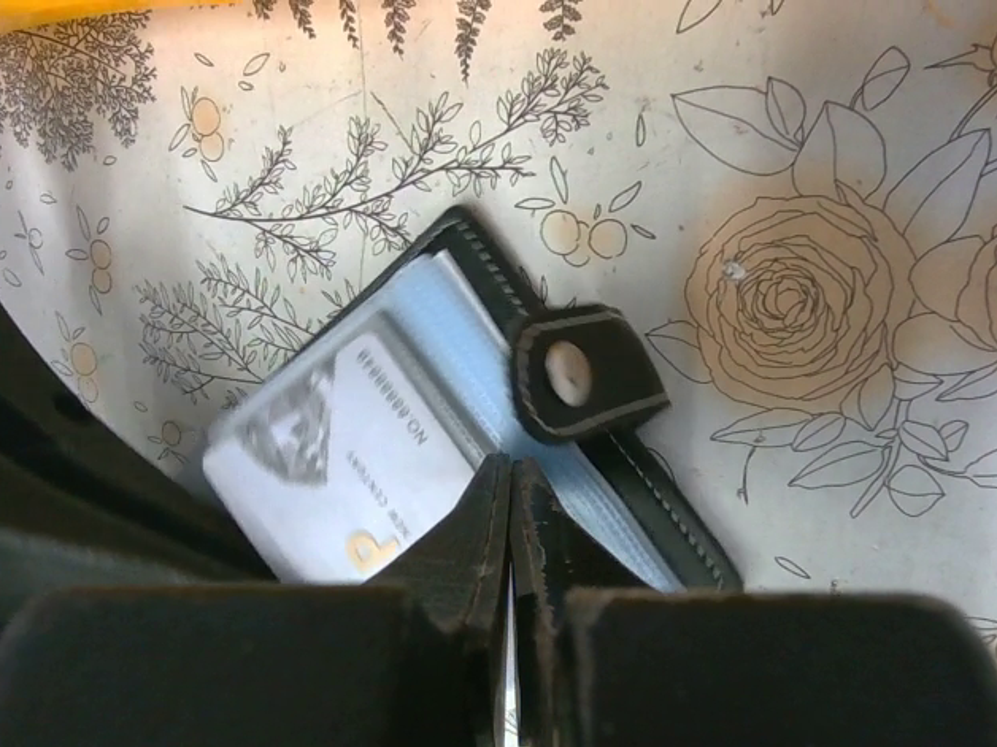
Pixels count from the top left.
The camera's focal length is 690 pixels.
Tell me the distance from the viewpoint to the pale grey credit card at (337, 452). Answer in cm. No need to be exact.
16cm
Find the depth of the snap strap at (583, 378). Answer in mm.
137mm
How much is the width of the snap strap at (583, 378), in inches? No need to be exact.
1in
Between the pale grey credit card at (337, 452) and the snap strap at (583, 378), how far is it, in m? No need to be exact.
0.06m
